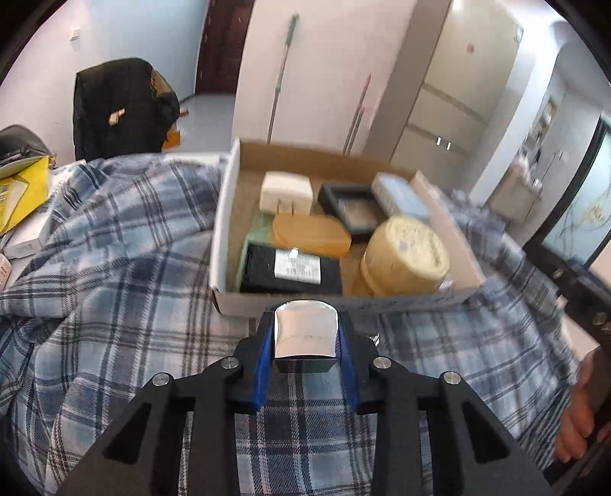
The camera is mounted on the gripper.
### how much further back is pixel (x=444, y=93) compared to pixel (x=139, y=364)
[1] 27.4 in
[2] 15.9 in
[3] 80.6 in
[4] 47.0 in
1

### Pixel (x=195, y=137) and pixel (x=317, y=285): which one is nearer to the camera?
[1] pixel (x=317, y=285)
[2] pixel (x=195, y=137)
1

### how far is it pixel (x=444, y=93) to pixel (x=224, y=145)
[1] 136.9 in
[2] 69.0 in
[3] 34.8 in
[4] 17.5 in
2

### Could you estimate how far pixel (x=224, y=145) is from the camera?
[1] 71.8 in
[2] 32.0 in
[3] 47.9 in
1

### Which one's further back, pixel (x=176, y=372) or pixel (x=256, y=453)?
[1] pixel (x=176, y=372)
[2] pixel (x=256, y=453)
1

